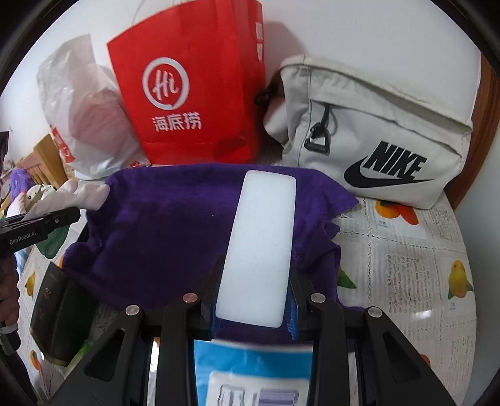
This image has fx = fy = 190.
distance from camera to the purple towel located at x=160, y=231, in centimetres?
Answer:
23cm
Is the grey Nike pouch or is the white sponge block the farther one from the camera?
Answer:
The grey Nike pouch
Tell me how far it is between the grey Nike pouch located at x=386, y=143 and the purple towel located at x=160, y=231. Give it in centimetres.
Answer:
31cm
